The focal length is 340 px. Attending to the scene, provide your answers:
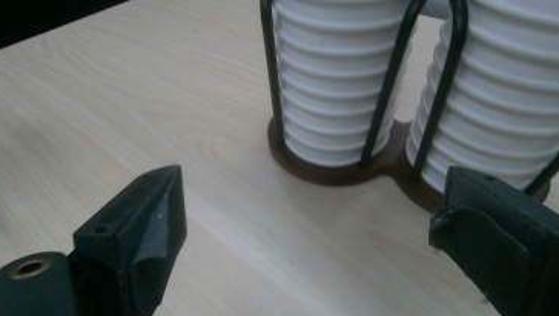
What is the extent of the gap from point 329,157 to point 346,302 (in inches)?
3.85

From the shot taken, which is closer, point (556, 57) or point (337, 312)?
point (556, 57)

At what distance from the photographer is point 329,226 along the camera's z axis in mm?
225

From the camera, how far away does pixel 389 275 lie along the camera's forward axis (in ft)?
0.65

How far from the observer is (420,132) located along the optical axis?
22.1cm

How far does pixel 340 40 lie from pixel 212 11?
0.38 metres

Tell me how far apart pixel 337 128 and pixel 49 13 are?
552 mm

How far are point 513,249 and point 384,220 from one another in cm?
16.1

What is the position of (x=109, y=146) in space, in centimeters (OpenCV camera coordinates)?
(-15.1, -1.0, 29.7)

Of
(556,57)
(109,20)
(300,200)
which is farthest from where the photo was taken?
(109,20)

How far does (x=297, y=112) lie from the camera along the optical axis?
0.747 feet

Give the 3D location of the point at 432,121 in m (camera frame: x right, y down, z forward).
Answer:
(0.090, -0.021, 0.196)

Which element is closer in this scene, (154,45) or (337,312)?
(337,312)

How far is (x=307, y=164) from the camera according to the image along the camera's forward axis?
0.25 m

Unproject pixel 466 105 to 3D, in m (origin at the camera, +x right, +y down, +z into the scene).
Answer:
(0.100, -0.028, 0.178)

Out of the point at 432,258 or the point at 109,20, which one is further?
the point at 109,20

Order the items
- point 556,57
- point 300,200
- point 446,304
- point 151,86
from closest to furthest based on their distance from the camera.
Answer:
1. point 556,57
2. point 446,304
3. point 300,200
4. point 151,86

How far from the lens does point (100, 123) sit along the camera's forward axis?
32.0 centimetres

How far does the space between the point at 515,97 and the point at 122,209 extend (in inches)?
6.99

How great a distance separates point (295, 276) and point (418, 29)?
1.184 ft

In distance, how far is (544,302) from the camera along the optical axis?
65mm

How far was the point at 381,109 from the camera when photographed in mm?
209

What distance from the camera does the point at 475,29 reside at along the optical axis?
15.4cm
